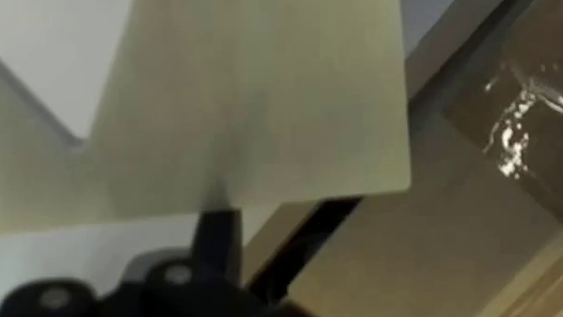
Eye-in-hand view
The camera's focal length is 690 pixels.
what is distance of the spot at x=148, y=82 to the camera 13.1 cm or so.
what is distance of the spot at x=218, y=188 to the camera 14.1 cm or so.
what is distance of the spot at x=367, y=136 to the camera 13.7 cm or so.
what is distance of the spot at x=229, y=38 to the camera 12.8 cm or so.
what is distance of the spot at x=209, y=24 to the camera 12.7 cm or so.
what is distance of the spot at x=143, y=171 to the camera 13.9 cm or so.
